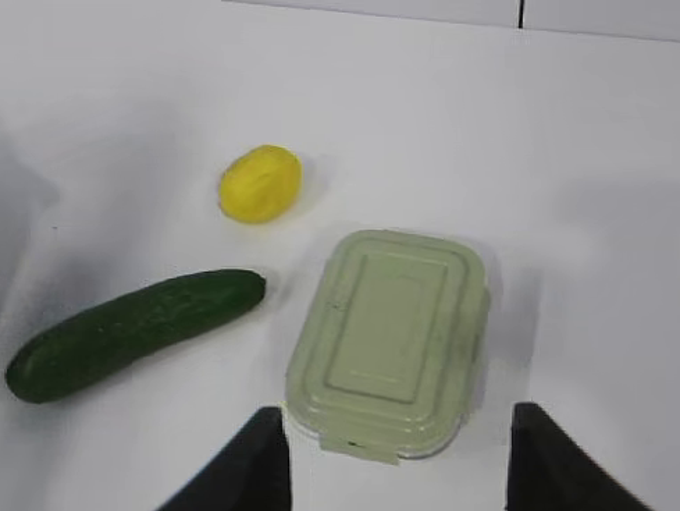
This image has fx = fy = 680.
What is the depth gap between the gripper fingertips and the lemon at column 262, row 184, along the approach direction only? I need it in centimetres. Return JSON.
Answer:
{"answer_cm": 39.0}
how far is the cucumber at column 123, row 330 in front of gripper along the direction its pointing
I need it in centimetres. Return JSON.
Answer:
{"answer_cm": 29.9}
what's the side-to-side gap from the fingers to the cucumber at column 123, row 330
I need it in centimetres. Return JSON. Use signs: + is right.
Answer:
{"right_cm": -16.9}
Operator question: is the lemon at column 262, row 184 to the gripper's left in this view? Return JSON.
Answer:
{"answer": true}
